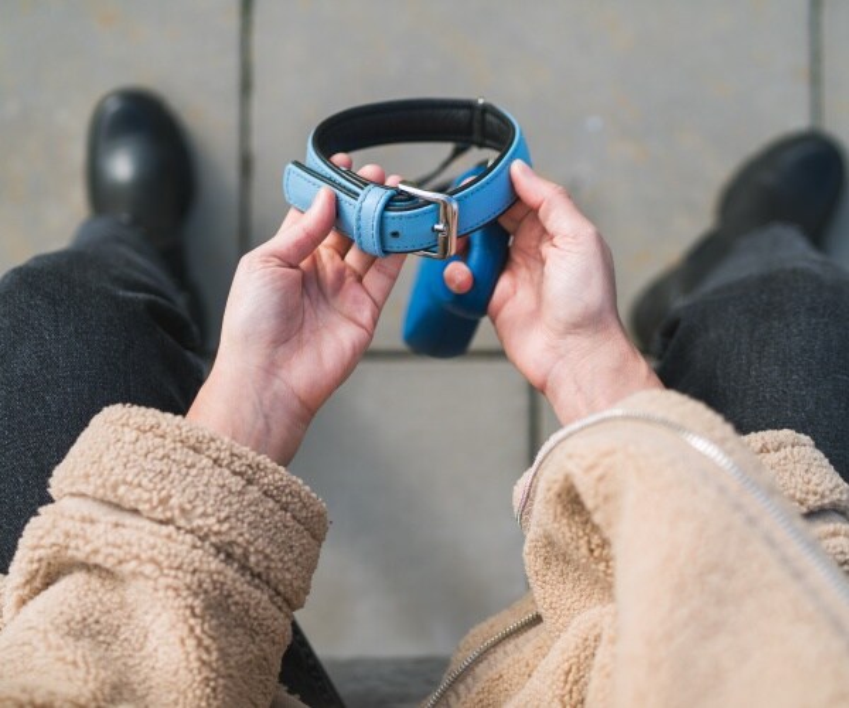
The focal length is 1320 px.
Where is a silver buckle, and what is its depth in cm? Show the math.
Position in the image: (443, 221)
Opposite edges: (426, 190), (450, 257)
Apparent size = sqrt((450 - 426)^2 + (257 - 190)^2) = 71 px
True size ≈ 3.9 cm
Depth = focal length * true size / apparent size = 1320 * 3.9 / 71 = 72.5 cm
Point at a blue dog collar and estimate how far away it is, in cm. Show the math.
Position in the image: (408, 201)
Opposite edges: (283, 190), (527, 159)
Apparent size = sqrt((527 - 283)^2 + (190 - 159)^2) = 246 px
True size ≈ 13.9 cm
Depth = focal length * true size / apparent size = 1320 * 13.9 / 246 = 74.6 cm
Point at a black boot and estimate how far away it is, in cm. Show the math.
Position in the image: (753, 207)
Opposite edges: (631, 323), (835, 145)
Apparent size = sqrt((835 - 631)^2 + (323 - 145)^2) = 271 px
True size ≈ 22.4 cm
Depth = focal length * true size / apparent size = 1320 * 22.4 / 271 = 109.1 cm
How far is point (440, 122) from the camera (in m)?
0.83
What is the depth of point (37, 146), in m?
1.10
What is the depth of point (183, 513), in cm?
62.8
